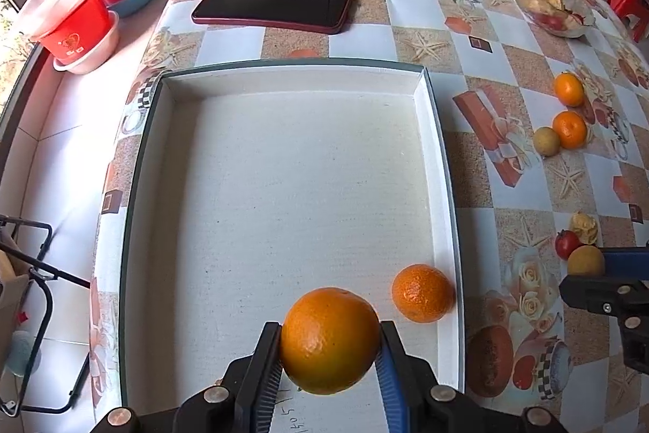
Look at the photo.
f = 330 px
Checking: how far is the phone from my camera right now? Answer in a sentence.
Along the camera's viewing axis, the phone is 0.267 metres out.
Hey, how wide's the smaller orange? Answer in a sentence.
The physical width of the smaller orange comes out to 0.034 metres.
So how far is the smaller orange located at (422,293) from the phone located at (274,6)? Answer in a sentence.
Measured point to point, the smaller orange and the phone are 0.307 metres apart.
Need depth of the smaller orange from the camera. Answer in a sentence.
The smaller orange appears at a camera distance of 0.178 metres.
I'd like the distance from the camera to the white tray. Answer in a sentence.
The white tray appears at a camera distance of 0.212 metres.
